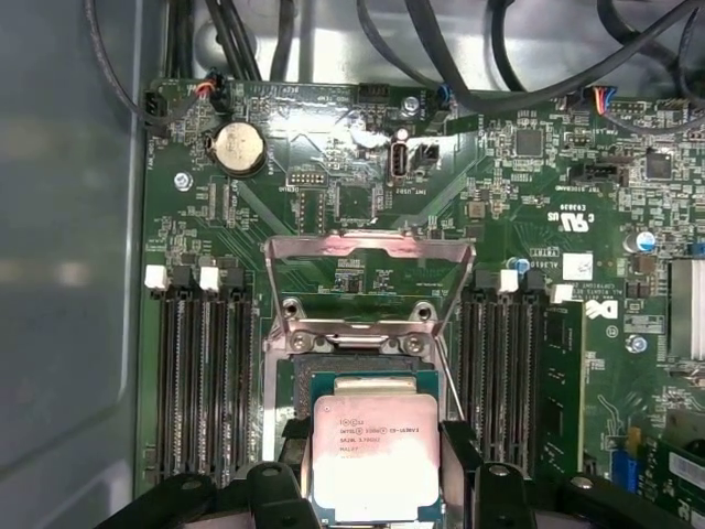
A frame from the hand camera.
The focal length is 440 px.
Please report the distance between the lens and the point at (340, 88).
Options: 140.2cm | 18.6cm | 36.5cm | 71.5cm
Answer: 18.6cm
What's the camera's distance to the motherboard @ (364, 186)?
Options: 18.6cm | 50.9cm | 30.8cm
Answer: 18.6cm
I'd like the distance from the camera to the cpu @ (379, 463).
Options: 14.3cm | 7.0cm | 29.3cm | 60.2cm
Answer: 14.3cm
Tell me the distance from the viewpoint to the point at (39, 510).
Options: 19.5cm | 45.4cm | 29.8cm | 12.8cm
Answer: 12.8cm
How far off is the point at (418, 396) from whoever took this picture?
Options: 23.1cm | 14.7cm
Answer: 14.7cm
